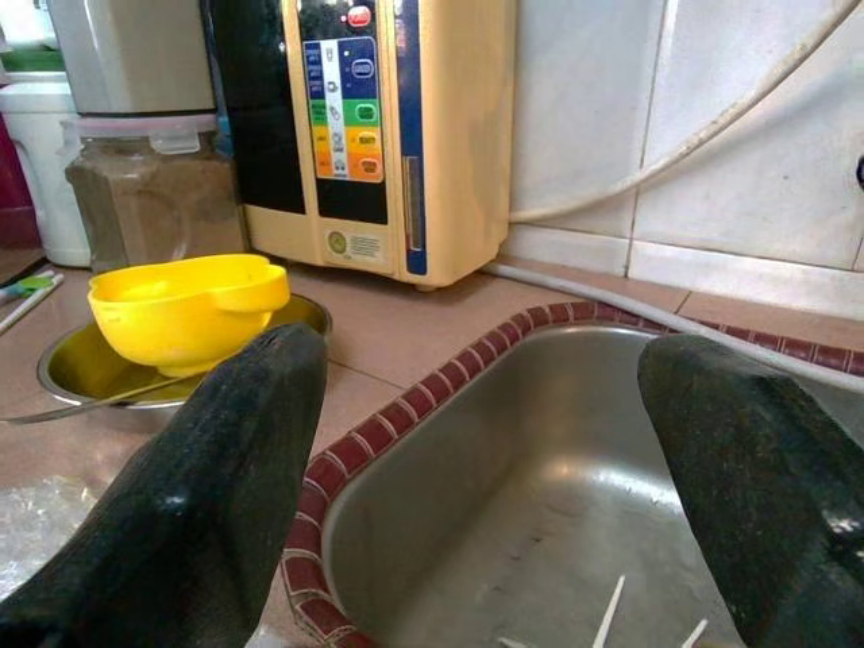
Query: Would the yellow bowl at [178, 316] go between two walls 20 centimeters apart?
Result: Yes.
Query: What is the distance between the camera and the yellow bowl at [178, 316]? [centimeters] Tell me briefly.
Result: The z-distance from the camera to the yellow bowl at [178, 316] is 28.9 centimeters.
